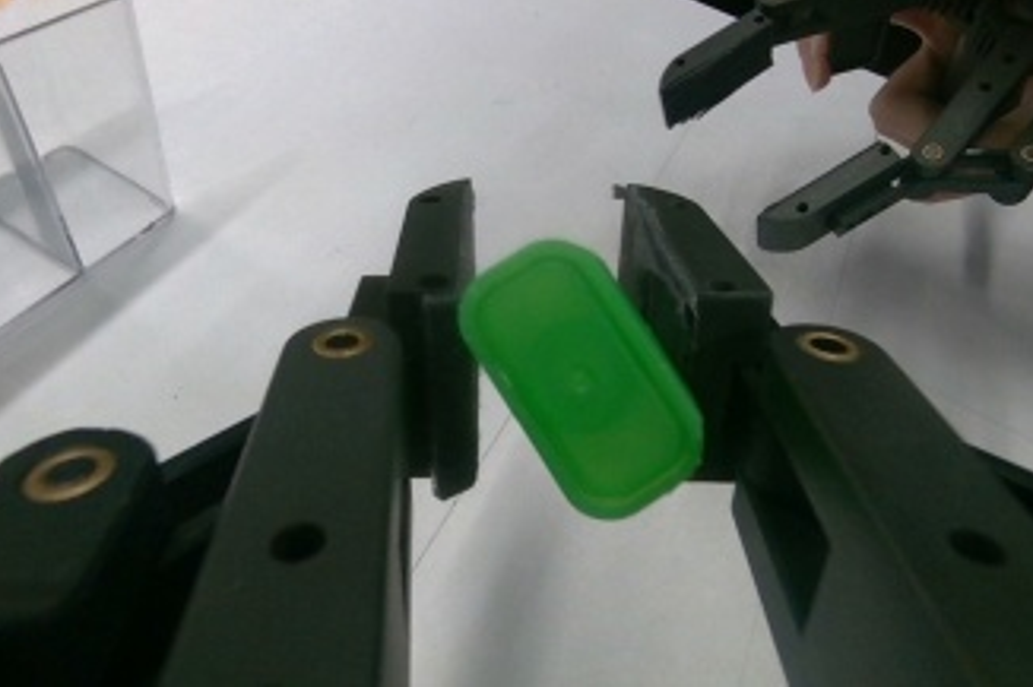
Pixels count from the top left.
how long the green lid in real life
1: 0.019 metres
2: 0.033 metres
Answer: 2
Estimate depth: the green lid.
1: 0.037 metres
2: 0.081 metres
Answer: 2
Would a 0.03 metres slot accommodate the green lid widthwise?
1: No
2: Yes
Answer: 2
